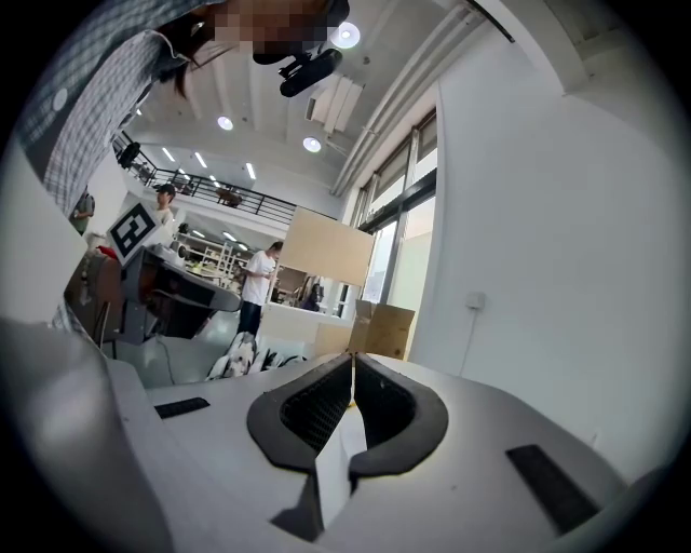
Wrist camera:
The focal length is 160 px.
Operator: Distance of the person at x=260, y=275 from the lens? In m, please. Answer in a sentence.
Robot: The person at x=260, y=275 lies at roughly 1.83 m from the camera.
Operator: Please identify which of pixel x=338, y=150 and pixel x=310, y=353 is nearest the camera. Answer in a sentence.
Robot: Weighing pixel x=338, y=150 against pixel x=310, y=353 for camera distance, the nearer is pixel x=310, y=353.
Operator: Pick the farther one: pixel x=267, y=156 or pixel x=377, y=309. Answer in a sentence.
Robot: Depth comparison of pixel x=267, y=156 and pixel x=377, y=309: the farther is pixel x=267, y=156.
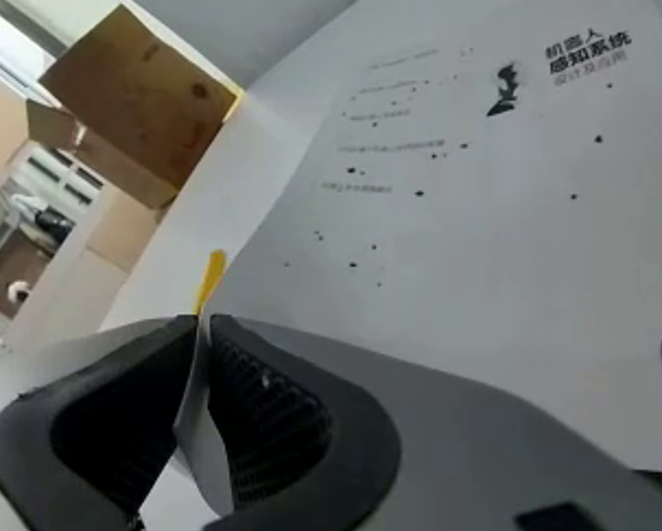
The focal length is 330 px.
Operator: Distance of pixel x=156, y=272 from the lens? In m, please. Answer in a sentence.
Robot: Pixel x=156, y=272 lies at roughly 0.40 m from the camera.
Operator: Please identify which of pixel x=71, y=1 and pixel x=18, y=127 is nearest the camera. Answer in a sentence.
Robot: Weighing pixel x=71, y=1 against pixel x=18, y=127 for camera distance, the nearer is pixel x=71, y=1.
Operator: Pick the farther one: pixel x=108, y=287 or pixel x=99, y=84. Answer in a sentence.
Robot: Depth comparison of pixel x=108, y=287 and pixel x=99, y=84: the farther is pixel x=108, y=287.
